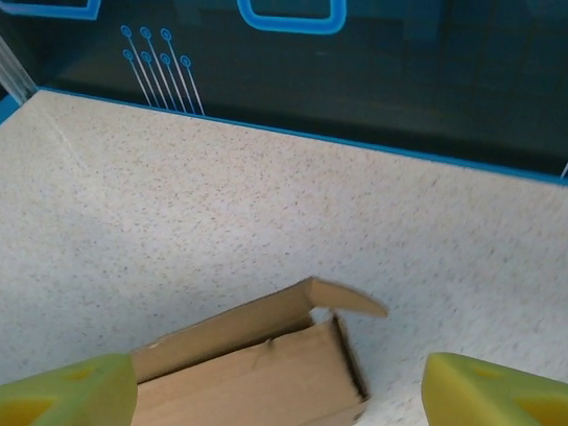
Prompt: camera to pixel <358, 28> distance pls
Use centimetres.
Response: It's roughly 44.7 centimetres from the lens.

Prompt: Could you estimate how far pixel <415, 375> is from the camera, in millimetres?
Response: Depth: 364 millimetres.

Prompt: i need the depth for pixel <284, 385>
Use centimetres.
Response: It's 22.8 centimetres away.

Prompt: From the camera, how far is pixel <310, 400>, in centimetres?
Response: It's about 22.9 centimetres away.

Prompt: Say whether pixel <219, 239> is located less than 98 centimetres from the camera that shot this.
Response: Yes.

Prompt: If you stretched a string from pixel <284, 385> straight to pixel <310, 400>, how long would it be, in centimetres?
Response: About 1.7 centimetres apart.

